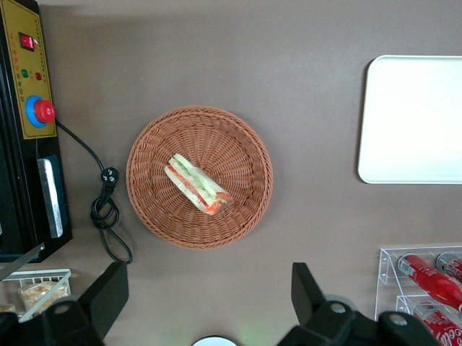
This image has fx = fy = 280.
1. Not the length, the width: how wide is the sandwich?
0.055 m.
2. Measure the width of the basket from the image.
0.292 m.
